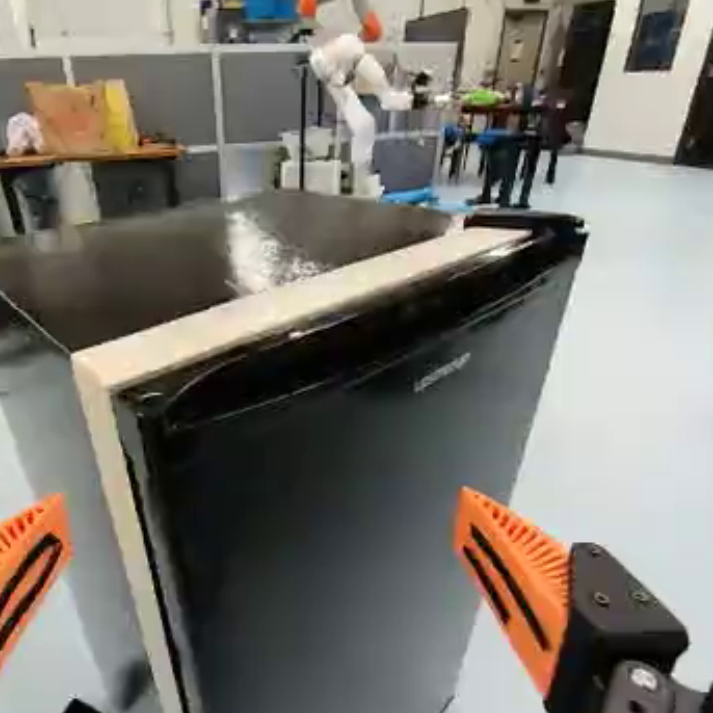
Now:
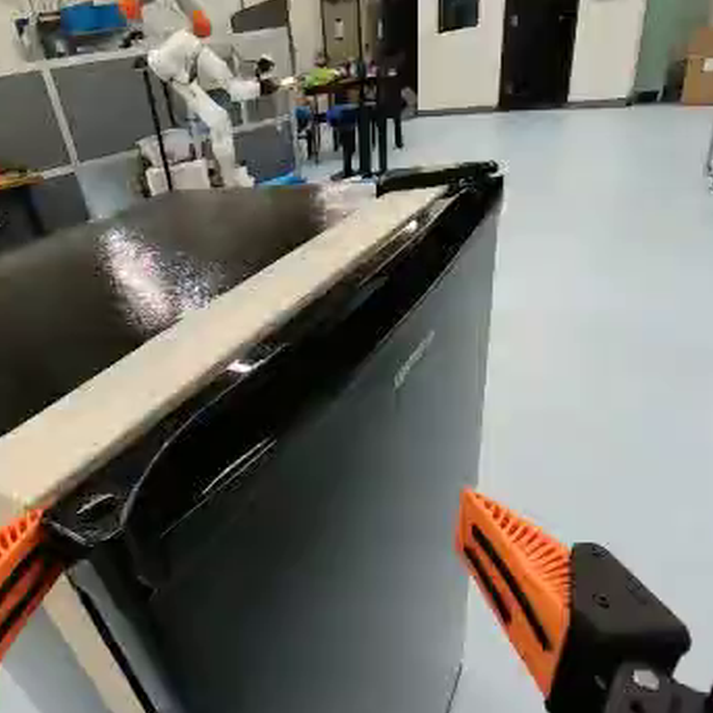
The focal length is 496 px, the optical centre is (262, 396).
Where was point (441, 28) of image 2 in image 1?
[629, 66]
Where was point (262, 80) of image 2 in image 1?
[416, 93]
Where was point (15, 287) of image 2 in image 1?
[142, 243]
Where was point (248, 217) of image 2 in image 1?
[344, 224]
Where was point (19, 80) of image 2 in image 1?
[190, 58]
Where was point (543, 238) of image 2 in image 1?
[681, 309]
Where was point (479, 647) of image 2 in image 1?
[478, 687]
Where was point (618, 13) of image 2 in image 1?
out of view
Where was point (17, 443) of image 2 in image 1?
[118, 347]
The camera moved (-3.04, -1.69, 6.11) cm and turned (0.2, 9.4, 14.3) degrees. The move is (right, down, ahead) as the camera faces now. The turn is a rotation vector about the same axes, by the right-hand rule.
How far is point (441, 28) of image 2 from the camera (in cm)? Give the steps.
In image 1: (629, 66)
Lens distortion: too large to triangulate
Estimated depth ≈ 699.7 cm
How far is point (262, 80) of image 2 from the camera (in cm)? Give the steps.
In image 1: (416, 93)
Lens distortion: small
Corrected for the turn = (416, 93) rotated by (-0.2, -9.4, -14.3) degrees = (255, 85)
Disparity in x = 255 − 262 = -7 px, too small to triangulate
Estimated depth ≈ 253.8 cm
